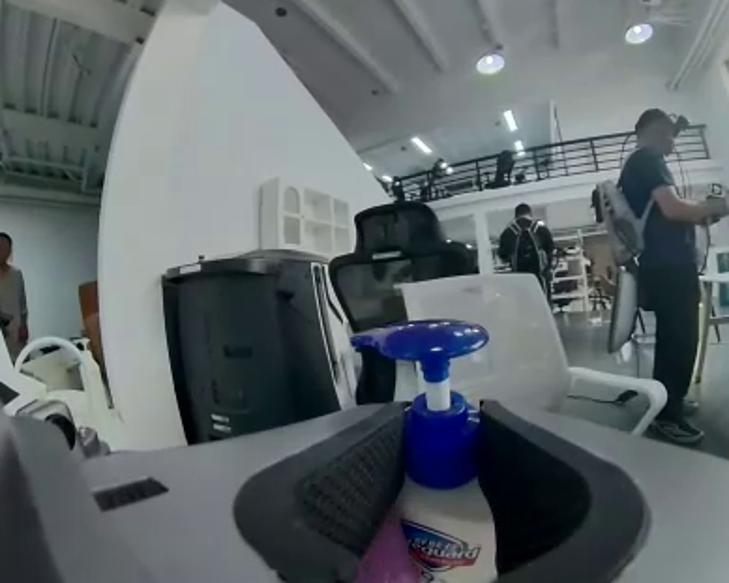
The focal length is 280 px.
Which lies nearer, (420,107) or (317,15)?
(317,15)

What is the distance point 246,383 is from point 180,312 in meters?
0.427

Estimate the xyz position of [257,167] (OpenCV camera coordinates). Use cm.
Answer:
(-100.2, -108.3, 245.6)

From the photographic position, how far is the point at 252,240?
2.444 m

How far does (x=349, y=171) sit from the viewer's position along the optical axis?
3.465 metres

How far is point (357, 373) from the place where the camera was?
140.4 centimetres

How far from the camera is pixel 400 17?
12.951 feet

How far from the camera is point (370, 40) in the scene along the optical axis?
14.777 feet

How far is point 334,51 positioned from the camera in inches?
183.69

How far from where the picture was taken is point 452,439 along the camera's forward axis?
95 mm

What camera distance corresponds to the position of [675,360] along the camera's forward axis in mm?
798

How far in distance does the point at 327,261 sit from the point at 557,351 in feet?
3.456

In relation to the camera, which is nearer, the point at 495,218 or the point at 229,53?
the point at 229,53

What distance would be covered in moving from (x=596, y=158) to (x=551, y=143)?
1006 millimetres

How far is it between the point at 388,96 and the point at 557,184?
415.1cm

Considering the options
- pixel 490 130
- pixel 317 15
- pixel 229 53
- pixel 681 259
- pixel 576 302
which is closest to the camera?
pixel 681 259

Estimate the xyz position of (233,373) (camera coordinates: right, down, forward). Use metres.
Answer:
(-0.472, 0.292, 1.009)

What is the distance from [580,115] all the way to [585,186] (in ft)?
5.121

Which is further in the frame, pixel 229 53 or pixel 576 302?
pixel 576 302

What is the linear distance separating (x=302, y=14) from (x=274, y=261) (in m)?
5.632

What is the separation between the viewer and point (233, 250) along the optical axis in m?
2.292

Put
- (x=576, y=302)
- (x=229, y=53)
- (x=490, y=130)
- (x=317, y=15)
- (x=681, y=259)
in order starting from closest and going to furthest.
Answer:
1. (x=681, y=259)
2. (x=229, y=53)
3. (x=317, y=15)
4. (x=576, y=302)
5. (x=490, y=130)

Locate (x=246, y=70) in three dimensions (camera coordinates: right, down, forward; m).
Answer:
(-1.244, -2.033, 2.273)
